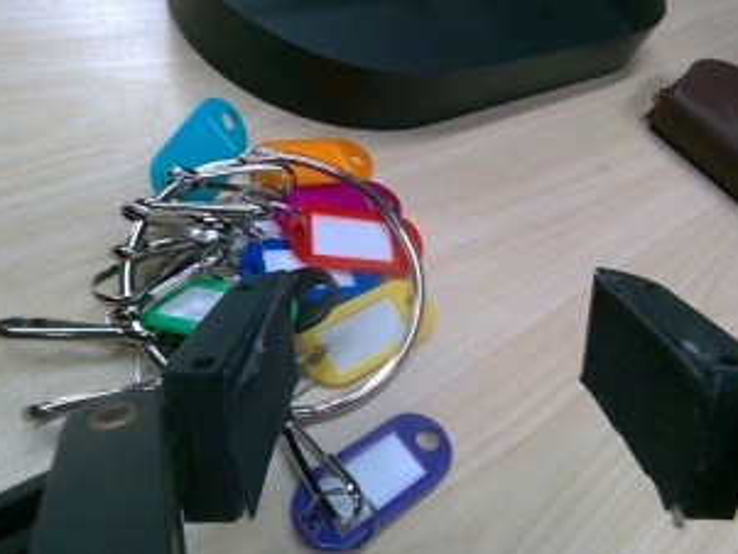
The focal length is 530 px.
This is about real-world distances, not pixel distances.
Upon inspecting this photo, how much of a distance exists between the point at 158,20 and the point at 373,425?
0.179m

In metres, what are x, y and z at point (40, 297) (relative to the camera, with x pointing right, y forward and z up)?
(-0.087, 0.143, -0.006)

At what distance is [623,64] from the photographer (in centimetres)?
30.4

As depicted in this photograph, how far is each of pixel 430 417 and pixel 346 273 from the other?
0.169 feet

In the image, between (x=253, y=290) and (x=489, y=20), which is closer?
(x=253, y=290)

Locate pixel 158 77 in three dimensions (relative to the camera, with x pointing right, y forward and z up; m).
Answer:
(-0.078, 0.197, 0.074)

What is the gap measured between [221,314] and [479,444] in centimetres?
10.2

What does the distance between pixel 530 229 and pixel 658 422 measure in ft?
0.471

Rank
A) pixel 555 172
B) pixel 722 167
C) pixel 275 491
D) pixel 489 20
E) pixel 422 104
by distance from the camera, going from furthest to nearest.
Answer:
pixel 489 20, pixel 722 167, pixel 555 172, pixel 422 104, pixel 275 491

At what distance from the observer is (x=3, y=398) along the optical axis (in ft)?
0.419

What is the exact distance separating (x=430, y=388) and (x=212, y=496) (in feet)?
0.325

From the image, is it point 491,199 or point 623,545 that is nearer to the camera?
point 623,545

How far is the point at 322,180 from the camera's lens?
0.184 m

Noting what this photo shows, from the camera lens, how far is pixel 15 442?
12.4 cm

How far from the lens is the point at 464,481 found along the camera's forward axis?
0.149m

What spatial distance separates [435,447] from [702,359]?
9.6 cm

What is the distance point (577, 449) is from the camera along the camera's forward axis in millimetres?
164

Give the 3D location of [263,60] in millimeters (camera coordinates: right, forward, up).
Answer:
(-38, 193, 79)

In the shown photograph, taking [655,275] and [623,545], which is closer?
[623,545]

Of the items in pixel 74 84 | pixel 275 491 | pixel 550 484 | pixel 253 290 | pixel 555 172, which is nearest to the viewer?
pixel 253 290

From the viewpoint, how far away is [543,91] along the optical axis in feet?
0.874

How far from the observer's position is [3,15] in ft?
0.628

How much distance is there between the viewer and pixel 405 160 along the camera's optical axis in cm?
21.2
